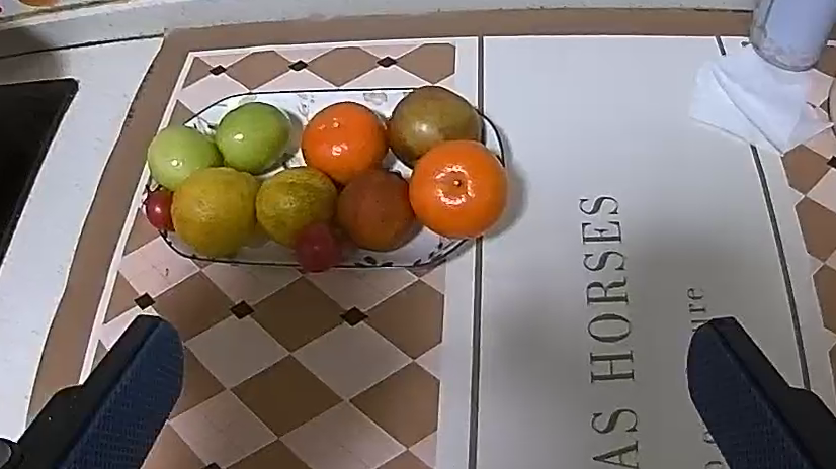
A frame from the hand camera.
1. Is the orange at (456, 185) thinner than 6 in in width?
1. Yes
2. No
1. Yes
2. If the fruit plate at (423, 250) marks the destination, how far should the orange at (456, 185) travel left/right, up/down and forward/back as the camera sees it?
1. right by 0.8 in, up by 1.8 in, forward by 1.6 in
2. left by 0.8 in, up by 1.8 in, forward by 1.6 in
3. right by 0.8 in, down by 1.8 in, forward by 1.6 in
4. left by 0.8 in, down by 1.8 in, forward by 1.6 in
4. left by 0.8 in, down by 1.8 in, forward by 1.6 in
